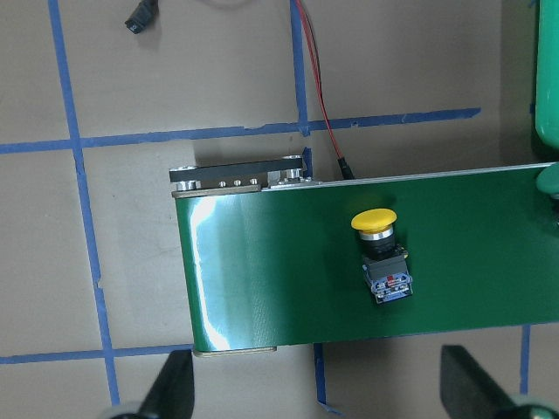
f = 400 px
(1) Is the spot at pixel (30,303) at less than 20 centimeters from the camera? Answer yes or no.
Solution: no
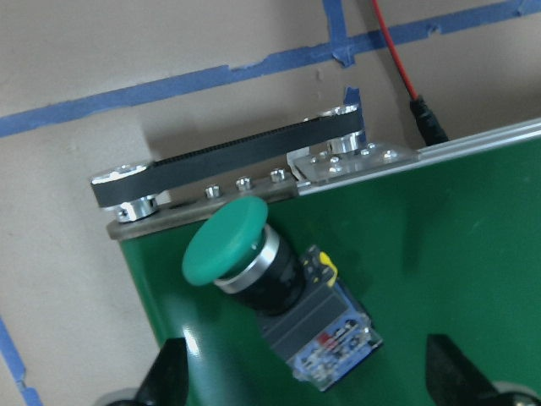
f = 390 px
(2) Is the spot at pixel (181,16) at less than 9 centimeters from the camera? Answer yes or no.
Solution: no
